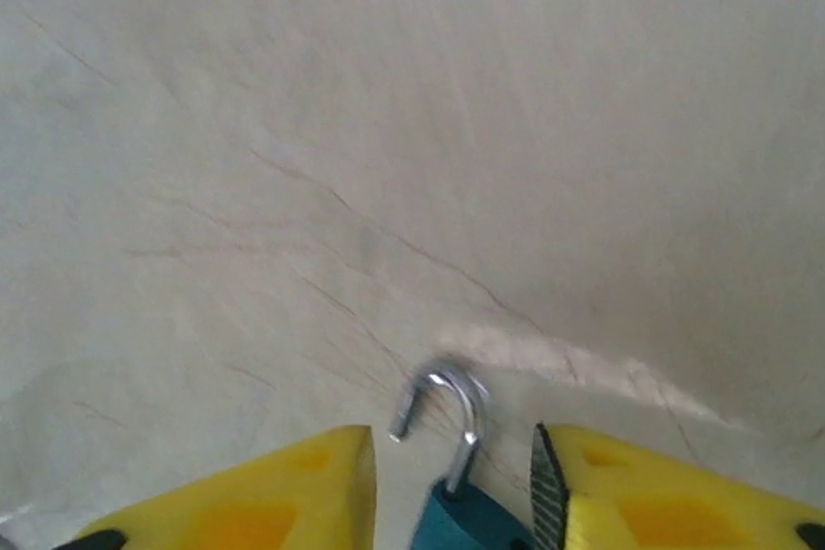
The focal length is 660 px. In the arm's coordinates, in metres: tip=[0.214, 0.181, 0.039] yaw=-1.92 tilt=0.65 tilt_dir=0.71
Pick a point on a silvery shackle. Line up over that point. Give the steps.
Silvery shackle: pixel (447, 407)
Where the gripper would land: (553, 379)
Error right in the picture ≈ -0.024 m
Error up in the picture ≈ -0.012 m
Picture right, in the arm's axes = (cos(yaw), sin(yaw)) = (cos(-1.92), sin(-1.92)) = (-0.342, -0.940)
Picture up, in the arm's axes = (-sin(yaw), cos(yaw)) = (0.940, -0.342)
Move = error right × picture right + error up × picture up = -0.024 × (-0.342, -0.940) + (-0.012) × (0.940, -0.342) = (-0.003, 0.027) m
Goal = tip + move = (0.214, 0.181) + (-0.003, 0.027) = (0.211, 0.208) m
Distance to move = √((-0.003)² + 0.027²) = 0.027 m
Lined up already (within 0.02 m)? 0.027 ≥ 0.02, so no
